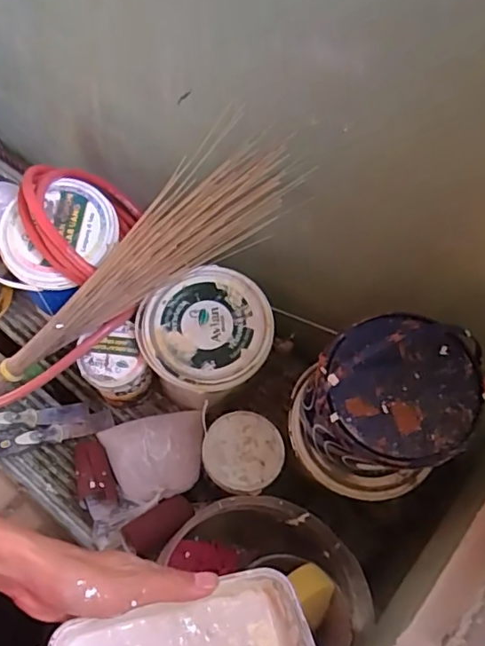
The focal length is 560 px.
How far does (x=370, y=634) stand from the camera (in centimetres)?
63.5

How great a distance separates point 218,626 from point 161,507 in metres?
0.454

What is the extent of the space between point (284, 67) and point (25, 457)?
669mm

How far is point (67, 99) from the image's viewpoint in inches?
33.79

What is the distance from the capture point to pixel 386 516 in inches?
35.24

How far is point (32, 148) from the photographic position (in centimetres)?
102.6

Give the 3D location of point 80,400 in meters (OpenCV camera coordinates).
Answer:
(-0.289, 0.137, 0.913)

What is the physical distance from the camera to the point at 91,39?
741 mm

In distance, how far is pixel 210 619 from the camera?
1.255 feet

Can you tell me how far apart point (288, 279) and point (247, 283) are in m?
0.059

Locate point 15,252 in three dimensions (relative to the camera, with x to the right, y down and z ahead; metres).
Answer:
(-0.347, -0.103, 0.786)

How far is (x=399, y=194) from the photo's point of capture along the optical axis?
628 mm

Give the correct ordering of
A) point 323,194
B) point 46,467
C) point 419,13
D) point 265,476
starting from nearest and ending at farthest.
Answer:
point 419,13 < point 323,194 < point 265,476 < point 46,467

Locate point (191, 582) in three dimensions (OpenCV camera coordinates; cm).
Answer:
(-3.8, 17.3, 35.9)

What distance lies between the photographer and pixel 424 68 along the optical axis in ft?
1.670

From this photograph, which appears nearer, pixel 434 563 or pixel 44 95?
pixel 434 563

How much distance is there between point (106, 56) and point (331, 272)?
419 millimetres

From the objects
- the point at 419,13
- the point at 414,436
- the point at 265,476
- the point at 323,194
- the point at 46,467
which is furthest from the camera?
the point at 46,467

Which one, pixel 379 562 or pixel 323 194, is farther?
pixel 379 562

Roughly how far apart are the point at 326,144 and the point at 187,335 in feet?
1.000

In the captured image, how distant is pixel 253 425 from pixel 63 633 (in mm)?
450

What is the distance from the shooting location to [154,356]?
757 millimetres
